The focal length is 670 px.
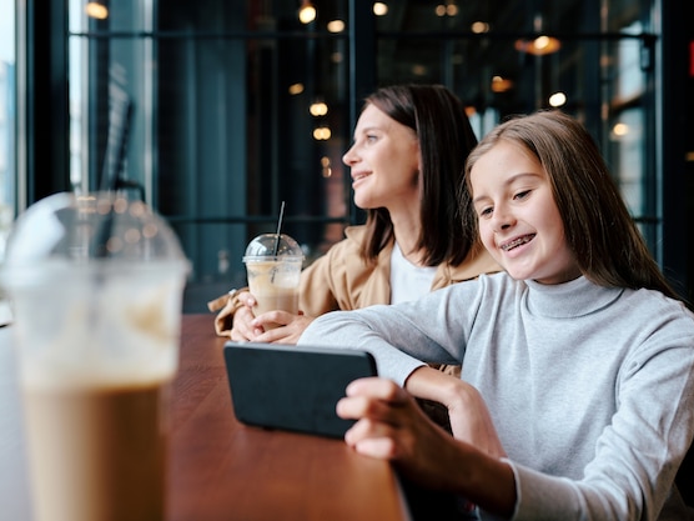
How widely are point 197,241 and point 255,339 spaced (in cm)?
301

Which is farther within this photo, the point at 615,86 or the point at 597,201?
the point at 615,86

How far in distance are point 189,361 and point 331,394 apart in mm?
662

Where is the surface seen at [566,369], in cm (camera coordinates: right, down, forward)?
(37, 18, 114)

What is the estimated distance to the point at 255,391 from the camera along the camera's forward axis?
782mm

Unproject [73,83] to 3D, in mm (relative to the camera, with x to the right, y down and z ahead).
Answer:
(-1185, -767, 2922)

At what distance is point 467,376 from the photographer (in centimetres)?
130

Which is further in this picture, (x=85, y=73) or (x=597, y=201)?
(x=85, y=73)

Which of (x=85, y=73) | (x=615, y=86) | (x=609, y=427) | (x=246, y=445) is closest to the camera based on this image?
(x=246, y=445)

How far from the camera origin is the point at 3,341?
162 cm

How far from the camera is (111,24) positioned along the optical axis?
4.17m

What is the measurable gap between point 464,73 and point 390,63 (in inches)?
33.9

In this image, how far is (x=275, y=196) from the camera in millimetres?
4623

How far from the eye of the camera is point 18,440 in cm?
76

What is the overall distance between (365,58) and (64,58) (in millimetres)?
1272

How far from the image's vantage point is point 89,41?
11.5ft

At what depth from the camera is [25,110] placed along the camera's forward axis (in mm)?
2741

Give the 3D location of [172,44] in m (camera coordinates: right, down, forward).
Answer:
(-1.20, -1.49, 4.65)

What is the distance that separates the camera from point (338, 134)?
4606mm

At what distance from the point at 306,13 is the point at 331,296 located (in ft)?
9.93

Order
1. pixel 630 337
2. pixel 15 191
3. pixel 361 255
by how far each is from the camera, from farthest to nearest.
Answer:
pixel 15 191 > pixel 361 255 > pixel 630 337

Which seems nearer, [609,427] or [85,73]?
[609,427]

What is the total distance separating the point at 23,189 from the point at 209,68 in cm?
238
